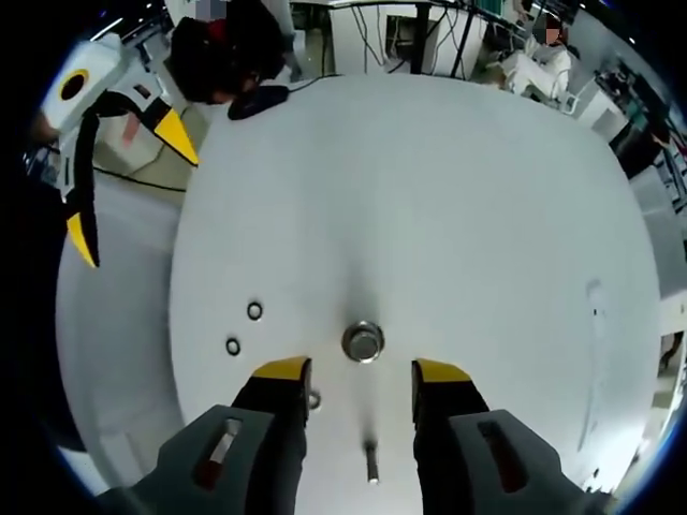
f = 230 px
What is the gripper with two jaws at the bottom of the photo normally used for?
Grasping and picking up objects

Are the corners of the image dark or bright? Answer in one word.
Dark

What's the depth to the point at pixel (363, 340)? [m] Leave out the unit.
0.135

Looking at this photo, what's the depth of point (524, 136)? [m] Leave out the unit.
0.267

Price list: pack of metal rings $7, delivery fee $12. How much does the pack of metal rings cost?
The pack of metal rings costs $7.

what's the real distance the point at pixel (363, 340) to point (492, 91)
[m] Leave out the unit.
0.524

If I'm looking through this camera, how far away is point (522, 283)? [m] Leave out the unit.
0.202

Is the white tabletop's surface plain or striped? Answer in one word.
Plain

